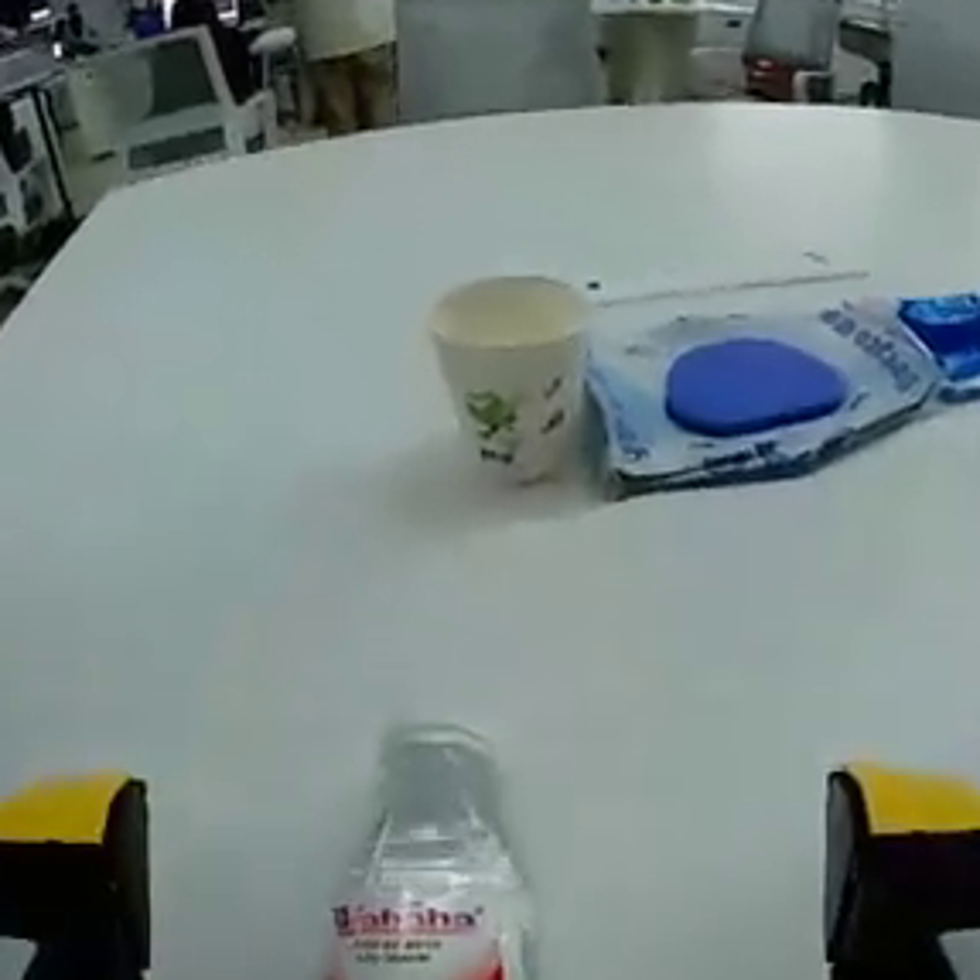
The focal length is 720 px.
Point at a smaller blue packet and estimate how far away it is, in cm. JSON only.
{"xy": [957, 326], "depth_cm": 39.2}
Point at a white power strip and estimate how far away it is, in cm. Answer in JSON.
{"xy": [739, 285], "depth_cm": 48.8}
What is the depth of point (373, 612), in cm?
29.1
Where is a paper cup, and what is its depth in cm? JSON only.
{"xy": [510, 370], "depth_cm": 29.6}
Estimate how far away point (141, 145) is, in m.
2.108
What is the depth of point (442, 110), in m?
1.464
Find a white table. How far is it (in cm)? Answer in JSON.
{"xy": [227, 510], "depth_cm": 34.5}
